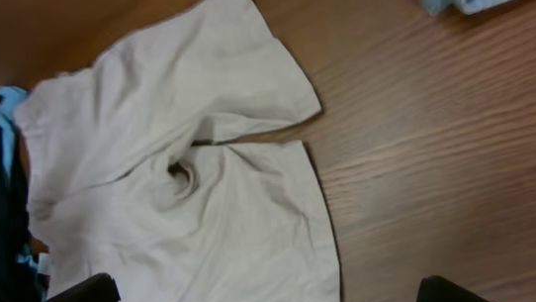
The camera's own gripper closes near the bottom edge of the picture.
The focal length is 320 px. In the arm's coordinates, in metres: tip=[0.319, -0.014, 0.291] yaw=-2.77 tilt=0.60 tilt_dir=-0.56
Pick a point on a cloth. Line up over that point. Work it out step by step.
Cloth: pixel (196, 220)
Spot straight below the gripper: (365, 214)
Offset right in the picture ≈ -0.235 m
Offset up in the picture ≈ -0.019 m
Picture right, in the arm's axes = (cos(yaw), sin(yaw)) = (cos(-2.77), sin(-2.77)) = (-0.932, -0.363)
Picture up, in the arm's axes = (-sin(yaw), cos(yaw)) = (0.363, -0.932)
Move = offset right × picture right + offset up × picture up = -0.235 × (-0.932, -0.363) + (-0.019) × (0.363, -0.932) = (0.212, 0.103) m
New position = tip + move = (0.319, -0.014) + (0.212, 0.103) = (0.531, 0.089) m
Distance to move = √(0.212² + 0.103²) = 0.236 m
Lined up to begin with (within 0.02 m)? 0.236 ≥ 0.02, so no
